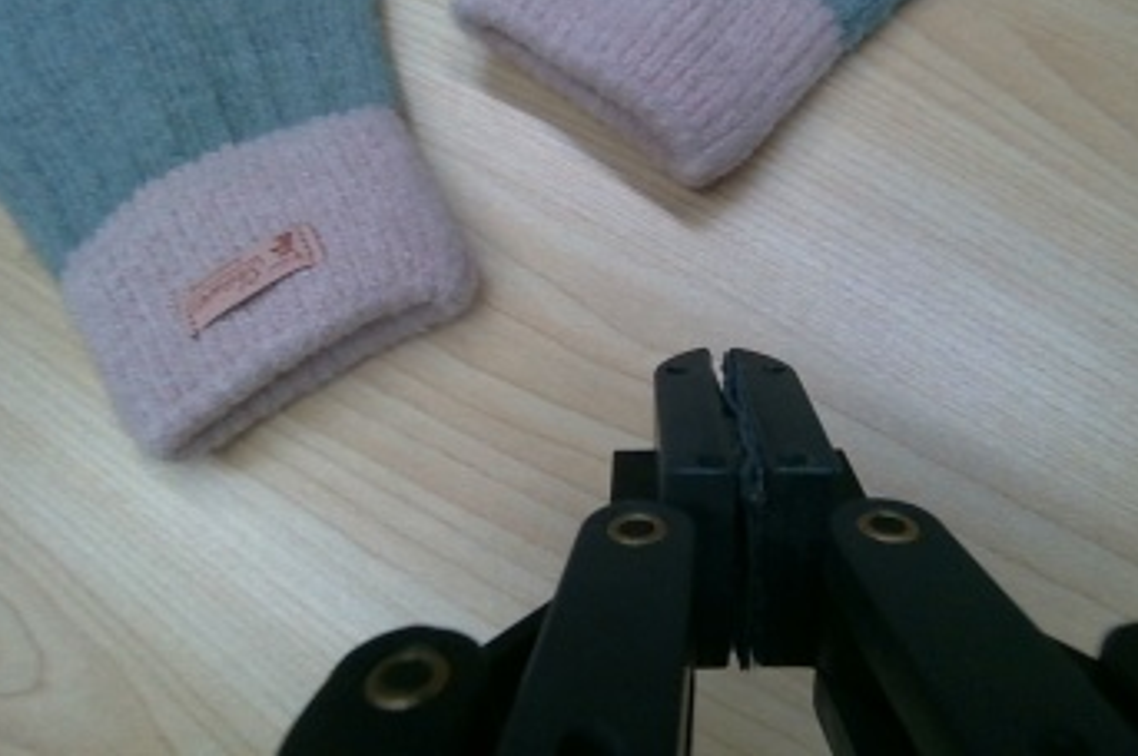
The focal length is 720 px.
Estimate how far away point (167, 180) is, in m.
0.158
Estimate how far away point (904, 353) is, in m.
0.159
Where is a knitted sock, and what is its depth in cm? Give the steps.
Location: (187, 140)
Edges: (21, 227), (392, 102)
Size in the image = sqrt((392 - 21)^2 + (227 - 102)^2) = 391 px
Physical size ≈ 9.1 cm
Depth = focal length * physical size / size in the image = 720 * 9.1 / 391 = 16.8 cm
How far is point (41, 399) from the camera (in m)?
0.162
